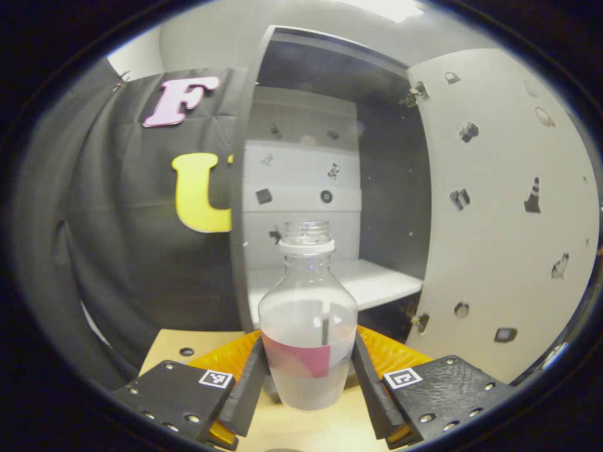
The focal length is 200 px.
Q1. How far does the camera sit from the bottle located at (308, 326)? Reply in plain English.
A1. Along the camera's viewing axis, the bottle located at (308, 326) is 9.1 centimetres out.

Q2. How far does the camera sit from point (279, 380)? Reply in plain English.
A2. Along the camera's viewing axis, point (279, 380) is 10.2 centimetres out.

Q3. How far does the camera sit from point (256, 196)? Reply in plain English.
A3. Along the camera's viewing axis, point (256, 196) is 52.1 centimetres out.

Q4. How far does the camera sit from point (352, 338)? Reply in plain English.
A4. Along the camera's viewing axis, point (352, 338) is 9.9 centimetres out.

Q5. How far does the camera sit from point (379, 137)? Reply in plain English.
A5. Along the camera's viewing axis, point (379, 137) is 50.7 centimetres out.

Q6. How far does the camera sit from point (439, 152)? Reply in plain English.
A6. Along the camera's viewing axis, point (439, 152) is 31.7 centimetres out.

